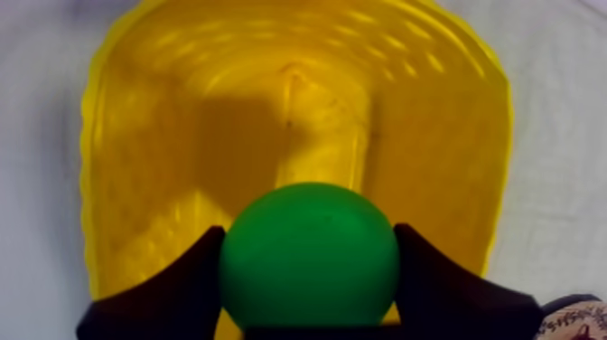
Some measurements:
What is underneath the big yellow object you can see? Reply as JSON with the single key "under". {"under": "white cloth"}
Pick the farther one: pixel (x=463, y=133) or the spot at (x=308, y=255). pixel (x=463, y=133)
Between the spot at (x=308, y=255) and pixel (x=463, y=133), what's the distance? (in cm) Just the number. 11.2
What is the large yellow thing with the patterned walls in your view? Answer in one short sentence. It is a yellow basket.
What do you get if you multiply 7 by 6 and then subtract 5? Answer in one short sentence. The result is 37.
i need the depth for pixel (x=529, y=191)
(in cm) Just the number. 26.8
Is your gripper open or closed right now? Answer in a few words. Closed around an object
